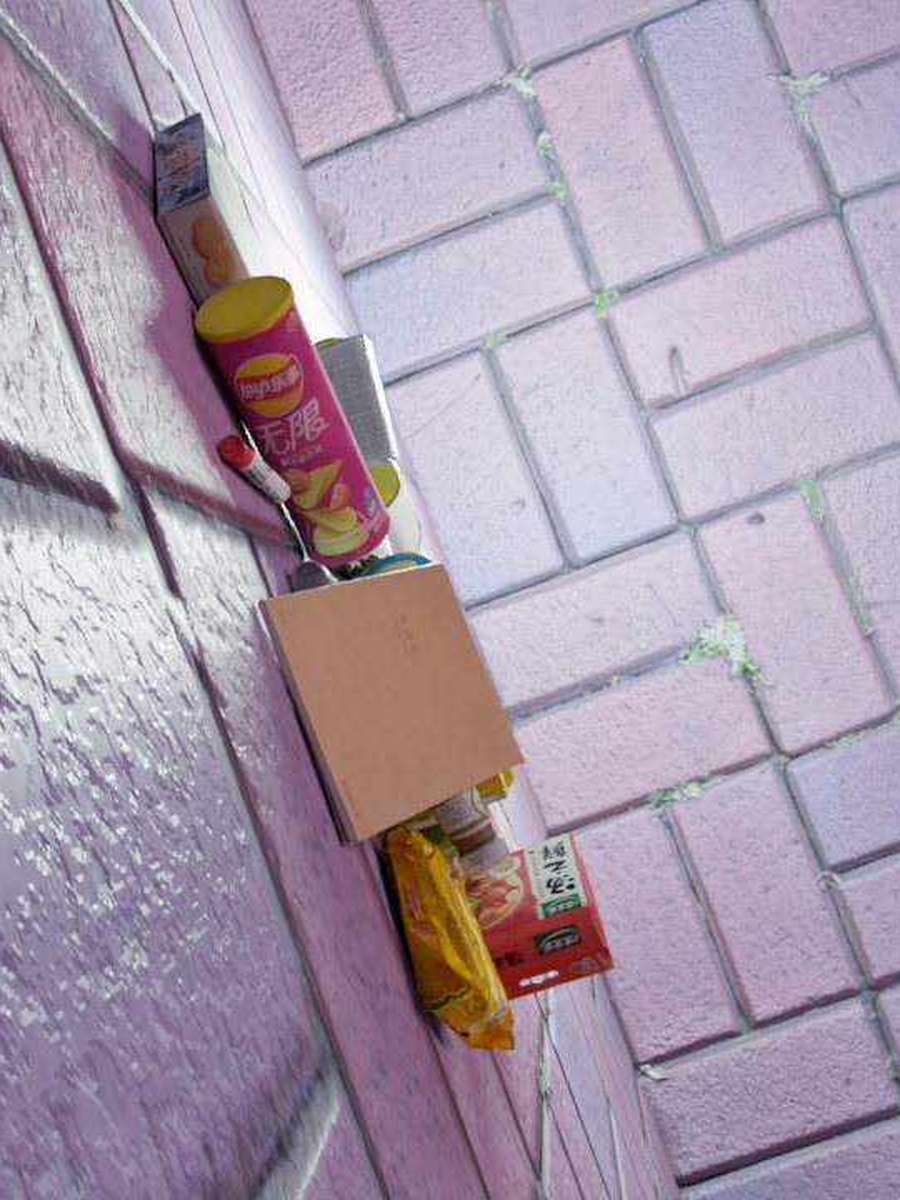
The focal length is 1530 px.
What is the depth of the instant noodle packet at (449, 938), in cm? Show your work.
Opposite edges: (400, 826), (485, 1049)
Real size parallel to the image plane ~ 15.2 cm
Size in the image = sqrt((485 - 400)**2 + (1049 - 826)**2) = 239 px
Depth = focal length * real size / size in the image = 1530 * 15.2 / 239 = 97.3 cm
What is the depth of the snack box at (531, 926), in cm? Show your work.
Opposite edges: (516, 850), (562, 984)
Real size parallel to the image plane ~ 10.6 cm
Size in the image = sqrt((562 - 516)**2 + (984 - 850)**2) = 142 px
Depth = focal length * real size / size in the image = 1530 * 10.6 / 142 = 114.2 cm
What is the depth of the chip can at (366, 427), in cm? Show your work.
Opposite edges: (323, 339), (393, 502)
Real size parallel to the image plane ~ 17.6 cm
Size in the image = sqrt((393 - 323)**2 + (502 - 339)**2) = 177 px
Depth = focal length * real size / size in the image = 1530 * 17.6 / 177 = 152.1 cm
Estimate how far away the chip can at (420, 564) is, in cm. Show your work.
Opposite edges: (386, 555), (508, 790)
Real size parallel to the image plane ~ 21.5 cm
Size in the image = sqrt((508 - 386)**2 + (790 - 555)**2) = 265 px
Depth = focal length * real size / size in the image = 1530 * 21.5 / 265 = 124.1 cm
